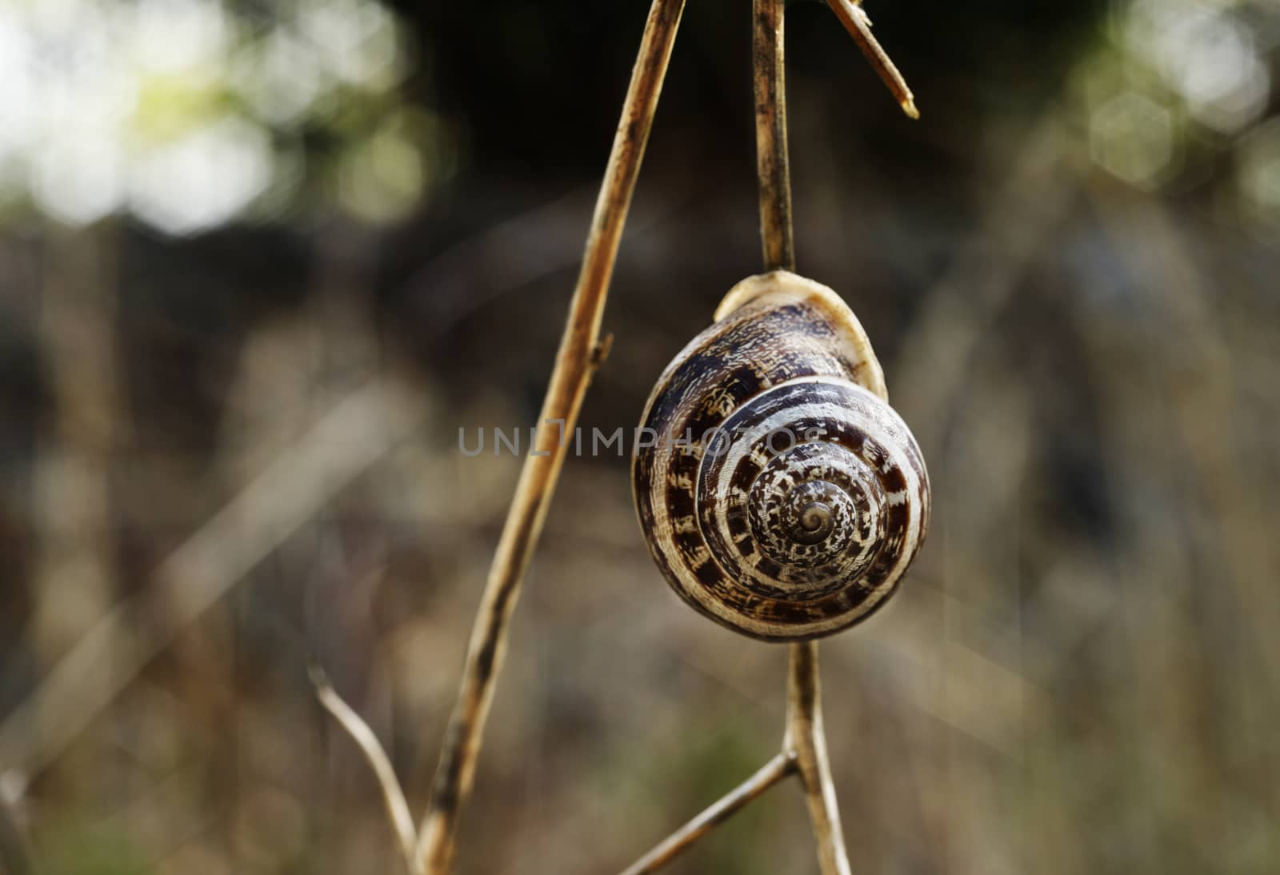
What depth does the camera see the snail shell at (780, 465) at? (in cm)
The camera is 9.4 centimetres from the snail shell at (780, 465).
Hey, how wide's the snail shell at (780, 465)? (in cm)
I'd put it at 2.2 centimetres.
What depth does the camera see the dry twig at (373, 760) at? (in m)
I'd say 0.098 metres.
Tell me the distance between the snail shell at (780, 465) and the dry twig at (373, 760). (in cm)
~4.0 centimetres
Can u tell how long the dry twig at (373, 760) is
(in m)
That's around 0.019 metres.
